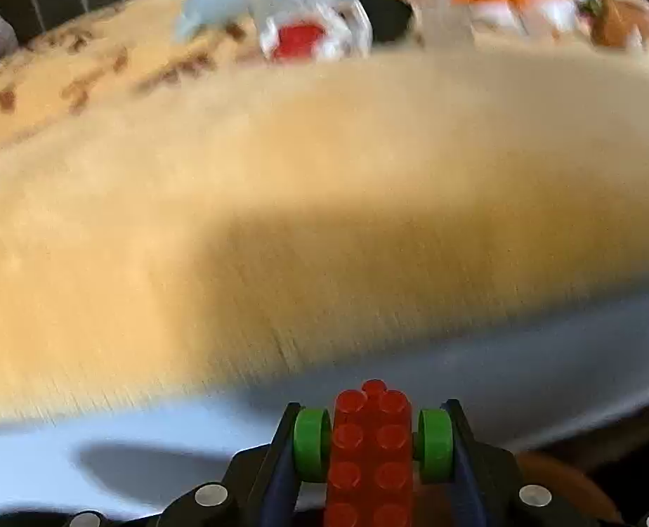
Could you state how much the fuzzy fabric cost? The price of the fabric cannot be determined from the photo.
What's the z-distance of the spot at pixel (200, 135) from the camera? 16.7 cm
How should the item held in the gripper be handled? It should be held firmly by its opposite sides, with only moderate pressure, so that it does not slip.
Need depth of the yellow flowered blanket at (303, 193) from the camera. 13.6 cm
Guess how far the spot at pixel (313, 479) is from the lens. 9.4 cm
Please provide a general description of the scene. A gripper at the bottom of the image holds a red, studded toy brick between two green pads. Beyond it lies a pale bluish surface and a broad expanse of fuzzy yellow fabric, part of which bears a brown pattern. Several blurred items, including something red and white, are partly visible along the top edge.
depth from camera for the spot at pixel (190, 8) 30.6 cm
